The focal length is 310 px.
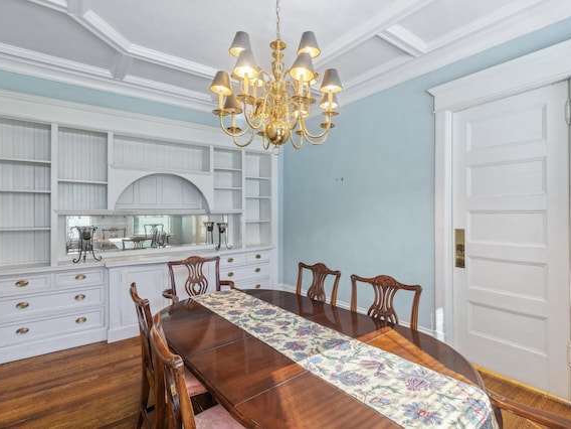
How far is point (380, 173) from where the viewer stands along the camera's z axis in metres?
3.18

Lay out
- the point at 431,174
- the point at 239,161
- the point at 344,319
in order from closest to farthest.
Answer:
the point at 344,319
the point at 431,174
the point at 239,161

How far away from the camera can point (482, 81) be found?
94.0 inches

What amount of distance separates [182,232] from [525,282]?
357 cm

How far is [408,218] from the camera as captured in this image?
2.94m

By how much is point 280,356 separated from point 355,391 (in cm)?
38

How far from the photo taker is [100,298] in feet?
10.4

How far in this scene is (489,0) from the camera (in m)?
2.10

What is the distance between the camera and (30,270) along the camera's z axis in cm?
282

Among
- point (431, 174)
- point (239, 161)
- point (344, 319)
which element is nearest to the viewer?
point (344, 319)

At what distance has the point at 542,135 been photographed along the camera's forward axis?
215 centimetres

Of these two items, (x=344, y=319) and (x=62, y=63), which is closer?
(x=344, y=319)

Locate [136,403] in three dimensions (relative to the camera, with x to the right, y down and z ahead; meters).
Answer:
(-1.04, 1.31, 2.16)

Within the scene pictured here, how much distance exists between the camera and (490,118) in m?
2.42

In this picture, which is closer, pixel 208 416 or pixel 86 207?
pixel 208 416

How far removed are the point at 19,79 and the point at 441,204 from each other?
13.3 feet

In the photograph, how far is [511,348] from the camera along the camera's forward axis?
2.32m

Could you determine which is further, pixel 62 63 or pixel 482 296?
pixel 62 63

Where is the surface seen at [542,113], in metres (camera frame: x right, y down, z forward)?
(1.84, -0.72, 2.15)

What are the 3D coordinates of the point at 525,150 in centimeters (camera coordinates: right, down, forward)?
(177, -47, 223)

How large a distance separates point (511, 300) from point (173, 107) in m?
3.96

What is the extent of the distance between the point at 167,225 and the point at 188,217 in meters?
0.28

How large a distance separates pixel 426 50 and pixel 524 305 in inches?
87.3
